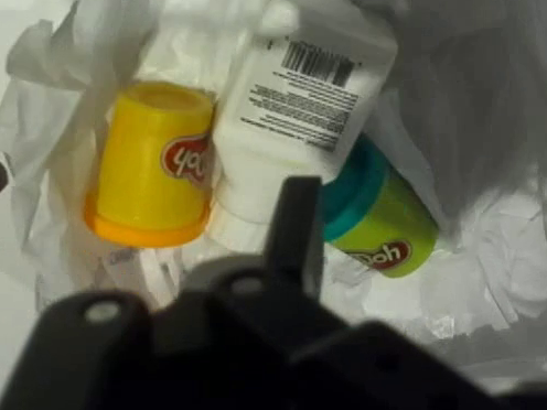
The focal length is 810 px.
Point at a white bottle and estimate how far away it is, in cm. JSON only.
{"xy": [320, 52], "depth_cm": 31.4}
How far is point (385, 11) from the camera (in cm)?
33.8
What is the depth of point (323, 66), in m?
0.316
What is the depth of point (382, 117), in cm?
35.0
